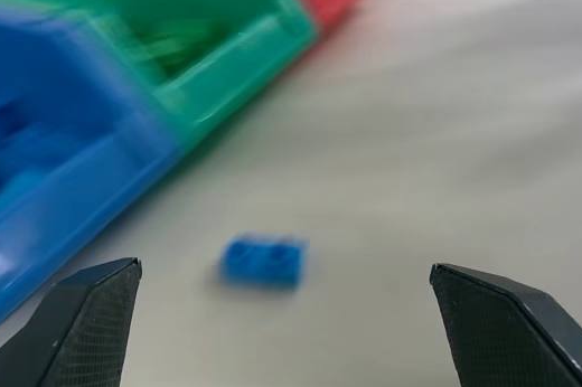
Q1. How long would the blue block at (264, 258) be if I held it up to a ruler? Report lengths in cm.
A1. 3.4 cm

